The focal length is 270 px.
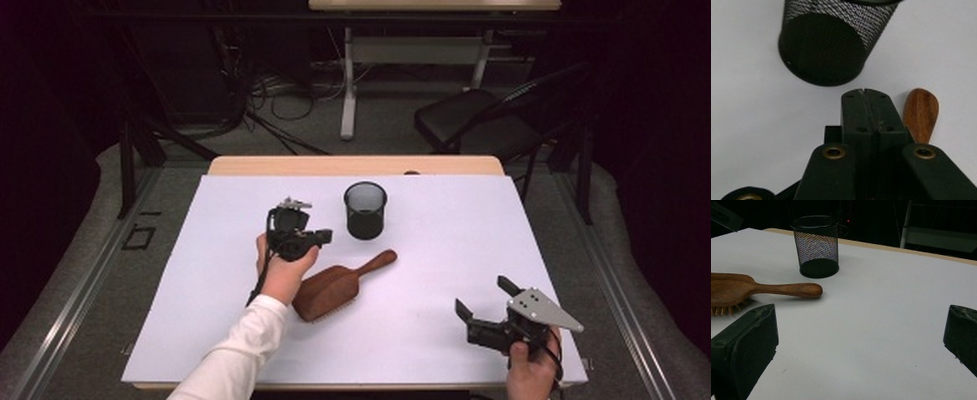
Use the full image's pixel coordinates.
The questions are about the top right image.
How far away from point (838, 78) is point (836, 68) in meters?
0.014

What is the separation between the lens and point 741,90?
0.215m

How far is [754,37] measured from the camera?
9.63 inches

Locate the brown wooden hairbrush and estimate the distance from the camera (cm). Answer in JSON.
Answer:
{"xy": [919, 109], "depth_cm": 22.4}

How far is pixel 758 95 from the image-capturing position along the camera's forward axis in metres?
0.217

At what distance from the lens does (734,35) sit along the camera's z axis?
0.787 feet

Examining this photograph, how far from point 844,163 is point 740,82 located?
175 mm

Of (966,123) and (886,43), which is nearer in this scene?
(966,123)

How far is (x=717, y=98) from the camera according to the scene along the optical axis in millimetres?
206

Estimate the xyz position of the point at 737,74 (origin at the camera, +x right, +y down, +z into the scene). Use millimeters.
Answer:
(-88, -21, 221)

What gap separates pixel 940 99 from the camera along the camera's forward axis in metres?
0.269

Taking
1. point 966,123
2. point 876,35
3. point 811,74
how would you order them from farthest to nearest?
1. point 966,123
2. point 811,74
3. point 876,35

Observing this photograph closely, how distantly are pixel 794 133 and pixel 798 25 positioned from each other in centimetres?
8.1

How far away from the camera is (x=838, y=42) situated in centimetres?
19.3

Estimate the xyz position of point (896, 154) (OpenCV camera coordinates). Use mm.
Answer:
(16, 17, 82)

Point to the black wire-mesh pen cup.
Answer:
[845,20]

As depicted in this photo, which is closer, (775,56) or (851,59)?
(851,59)

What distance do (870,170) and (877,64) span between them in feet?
0.638

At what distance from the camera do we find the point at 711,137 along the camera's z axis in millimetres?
190
